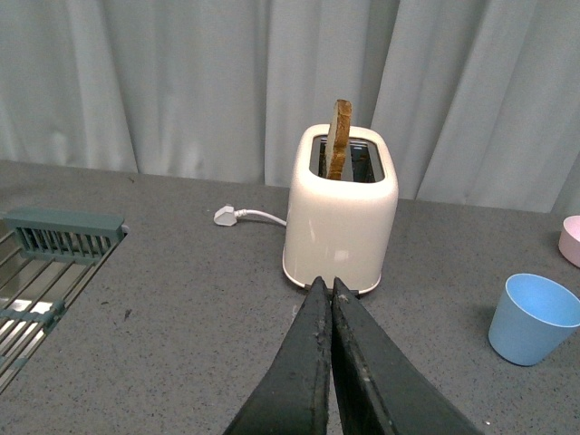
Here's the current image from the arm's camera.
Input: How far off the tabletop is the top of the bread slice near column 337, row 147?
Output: 9 in.
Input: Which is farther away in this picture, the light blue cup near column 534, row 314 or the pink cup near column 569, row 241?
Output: The pink cup.
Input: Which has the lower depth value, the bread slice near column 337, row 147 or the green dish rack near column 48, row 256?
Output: The bread slice.
